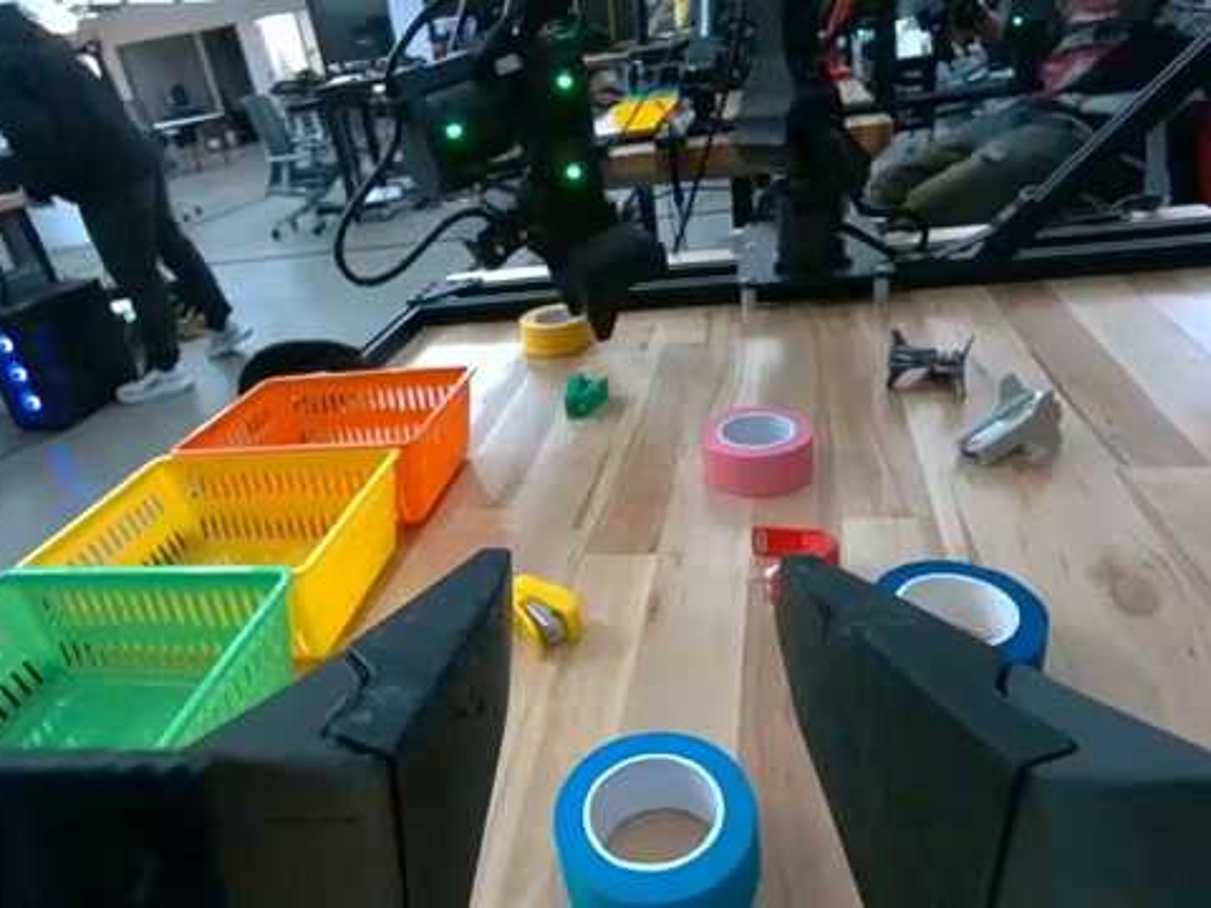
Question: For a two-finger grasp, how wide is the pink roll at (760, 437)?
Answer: ~0.058 metres.

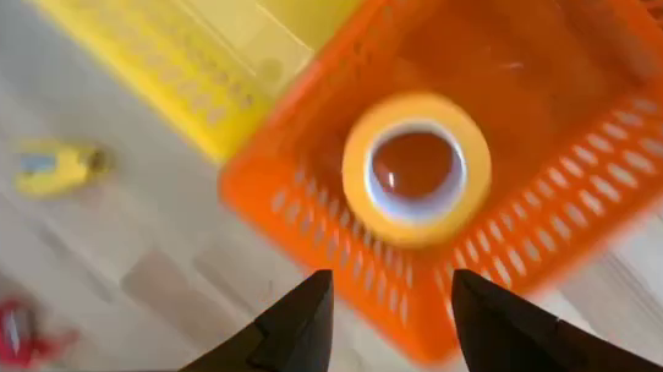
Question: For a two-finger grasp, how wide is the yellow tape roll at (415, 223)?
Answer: ~0.060 metres.

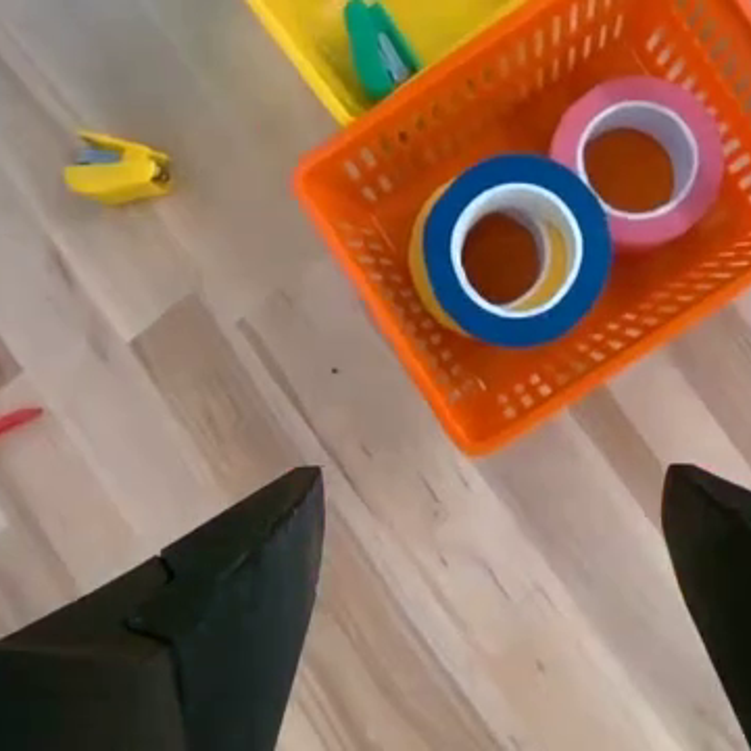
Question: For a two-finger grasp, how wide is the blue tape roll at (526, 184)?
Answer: ~0.060 metres.

